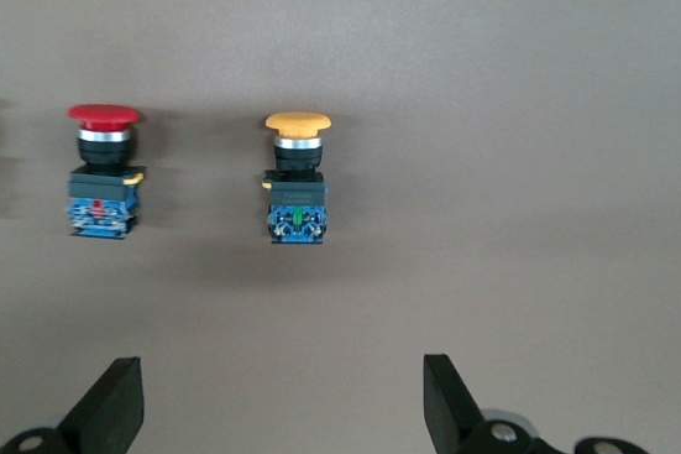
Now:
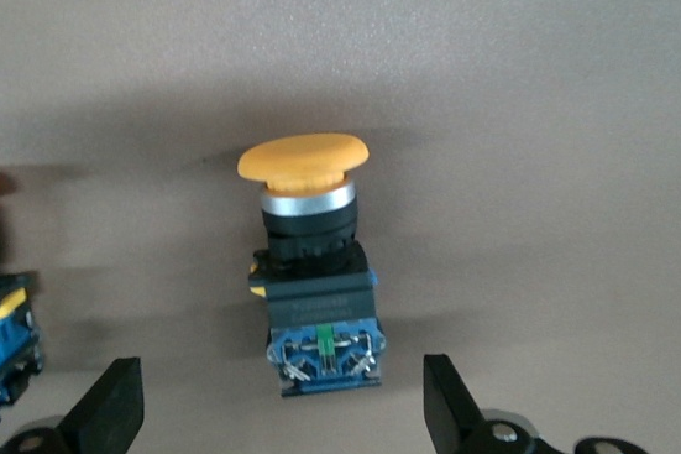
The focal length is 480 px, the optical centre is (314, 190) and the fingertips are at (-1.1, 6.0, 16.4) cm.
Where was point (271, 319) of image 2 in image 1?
[271, 200]
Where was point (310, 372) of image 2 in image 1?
[287, 232]
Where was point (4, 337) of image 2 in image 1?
[131, 195]
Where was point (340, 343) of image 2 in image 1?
[304, 218]
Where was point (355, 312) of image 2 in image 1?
[314, 202]
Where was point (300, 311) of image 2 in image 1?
[287, 197]
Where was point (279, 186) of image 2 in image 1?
[285, 133]
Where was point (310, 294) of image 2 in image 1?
[293, 189]
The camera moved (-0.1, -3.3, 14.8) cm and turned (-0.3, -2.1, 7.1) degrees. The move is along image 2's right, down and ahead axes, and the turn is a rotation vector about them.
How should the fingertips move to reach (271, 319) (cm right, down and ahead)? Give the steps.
Same point in image 1: (271, 200)
Lens distortion: small
Corrected for the turn = (271, 200) rotated by (0.3, 2.1, -7.1) degrees = (290, 202)
Parallax in y = 202 - 319 = -117 px
Pixels from centre = 202 - 190 = 12 px
Depth = (focal length · move down - pixels from centre · move ahead) / parallax = (480 · (-3.3) - 12 · 14.8) / (-117) = (-1584 - 177.6) / (-117) = -1761.6 / (-117) = 15.1 cm
Right of the camera = (x - centre x) · depth / focal length = (271 - 314) · 15.1 / 480 = -1.4 cm
Down from the camera = (y - centre y) · depth / focal length = (319 - 190) · 15.1 / 480 = 4.1 cm
Offset = (right, down, depth) - fingertips = (-1.4, 4.1, 15.1) - (-1.1, 6.0, 16.4) = (-0.3, -1.9, -1.3) cm
Between the fingers? no
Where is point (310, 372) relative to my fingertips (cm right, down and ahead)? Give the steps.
Same point in image 1: (287, 232)
Lens distortion: small
Corrected for the turn = (287, 232) rotated by (0.3, 2.1, -7.1) degrees = (310, 231)
Parallax in y = 231 - 372 = -141 px
Pixels from centre = 231 - 190 = 41 px
Depth = (focal length · move down - pixels from centre · move ahead) / parallax = (480 · (-3.3) - 41 · 14.8) / (-141) = (-1584 - 606.8) / (-141) = -2190.8 / (-141) = 15.5 cm
Right of the camera = (x - centre x) · depth / focal length = (310 - 314) · 15.5 / 480 = -0.1 cm
Down from the camera = (y - centre y) · depth / focal length = (372 - 190) · 15.5 / 480 = 5.9 cm
Offset = (right, down, depth) - fingertips = (-0.1, 5.9, 15.5) - (-1.1, 6.0, 16.4) = (1.0, -0.1, -0.9) cm
Between the fingers? yes
